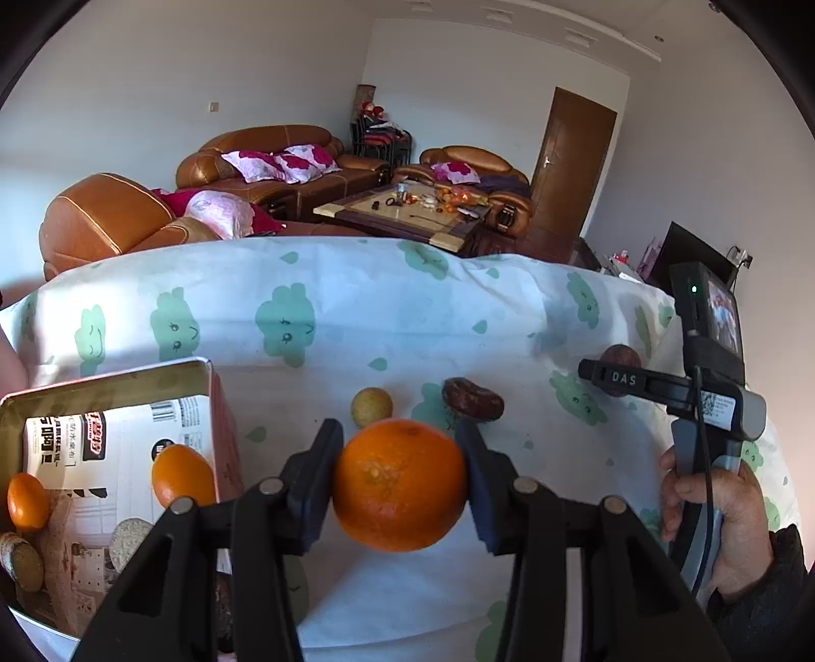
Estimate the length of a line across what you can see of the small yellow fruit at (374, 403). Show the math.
True span ~ 2.6 cm
Opposite edges: (351, 413), (390, 397)
Span in the image = sqrt((390 - 351)**2 + (413 - 397)**2) = 42 px
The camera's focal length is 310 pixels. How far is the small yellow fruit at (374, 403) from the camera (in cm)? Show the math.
Distance = focal length * true span / span in the image = 310 * 2.6 / 42 = 19.2 cm
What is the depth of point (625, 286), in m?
0.327
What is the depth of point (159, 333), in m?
0.193
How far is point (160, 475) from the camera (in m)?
0.107
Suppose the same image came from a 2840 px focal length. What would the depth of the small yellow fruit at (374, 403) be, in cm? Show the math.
Distance = focal length * true span / span in the image = 2840 * 2.6 / 42 = 175.8 cm
